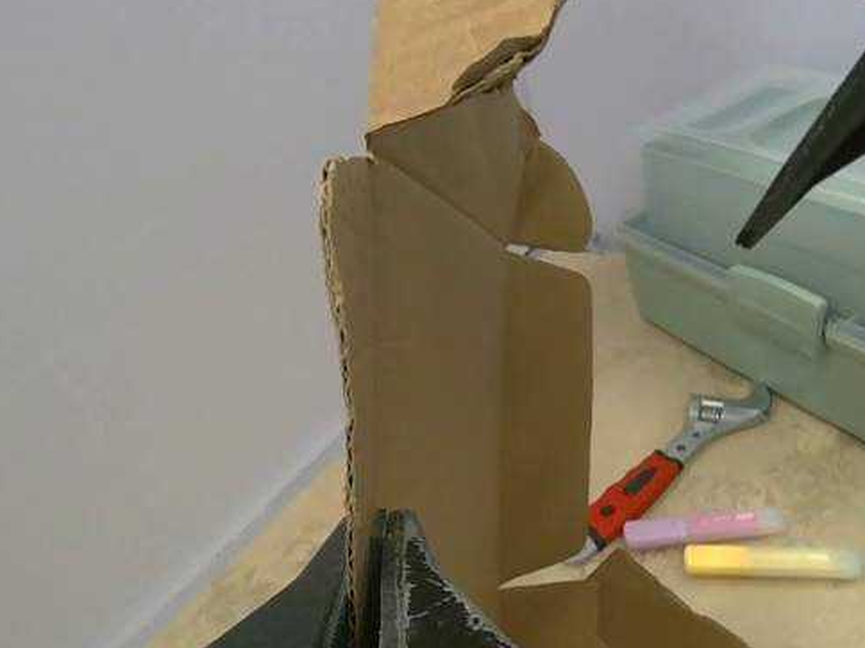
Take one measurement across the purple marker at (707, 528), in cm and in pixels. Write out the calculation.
Actual span: about 12.1 cm
Endpoints: (624, 537), (784, 521)
Span in the image = sqrt((784 - 624)^2 + (537 - 521)^2) = 161 px
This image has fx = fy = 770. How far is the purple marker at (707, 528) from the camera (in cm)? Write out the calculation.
Distance from the camera = focal length * actual span / span in the image = 770 * 12.1 / 161 = 57.9 cm
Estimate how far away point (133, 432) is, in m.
0.652
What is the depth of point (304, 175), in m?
0.728
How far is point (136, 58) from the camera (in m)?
0.581
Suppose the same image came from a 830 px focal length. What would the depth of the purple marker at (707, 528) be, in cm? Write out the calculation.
Distance from the camera = focal length * actual span / span in the image = 830 * 12.1 / 161 = 62.4 cm
